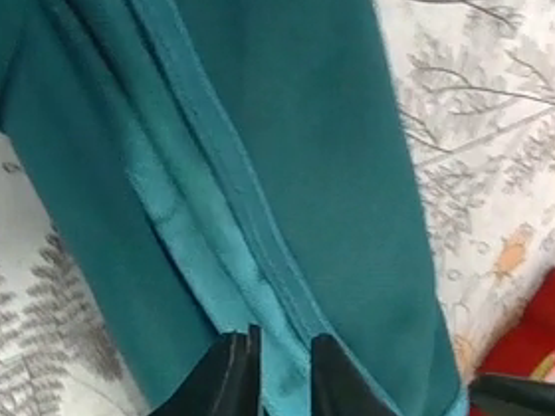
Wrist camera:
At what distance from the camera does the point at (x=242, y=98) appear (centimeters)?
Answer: The range from the camera to the point at (x=242, y=98) is 17.1 centimeters.
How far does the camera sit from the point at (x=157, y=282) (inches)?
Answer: The z-distance from the camera to the point at (x=157, y=282) is 6.8 inches.
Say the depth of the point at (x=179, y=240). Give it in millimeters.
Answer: From where the picture was taken, the point at (x=179, y=240) is about 170 millimeters away.
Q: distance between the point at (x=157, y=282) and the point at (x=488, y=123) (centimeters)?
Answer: Between the point at (x=157, y=282) and the point at (x=488, y=123), the distance is 12.5 centimeters.
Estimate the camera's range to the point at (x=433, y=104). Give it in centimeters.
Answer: In this image, the depth of the point at (x=433, y=104) is roughly 23.0 centimeters.
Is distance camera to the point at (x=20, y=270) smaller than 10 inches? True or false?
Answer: true
